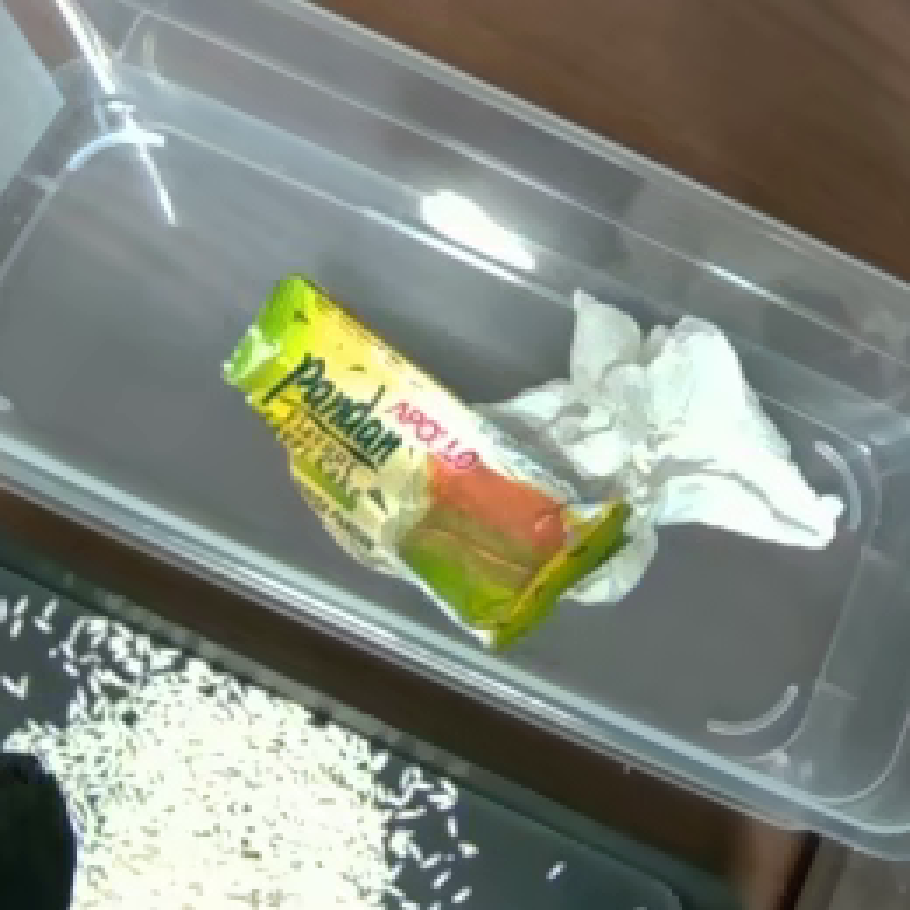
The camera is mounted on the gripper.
Operator: Planning a pinch grasp on the snack wrapper: how wide is it? In cm, please. Leave out the unit.
Robot: 5.6
Operator: Give the depth of the tissue relative to the camera. In cm, please. Leave out the unit.
Robot: 33.9
Operator: Distance of the tissue near (656, 425) relative to the snack wrapper near (439, 505)? In cm, please. Leave out the unit.
Robot: 6.8
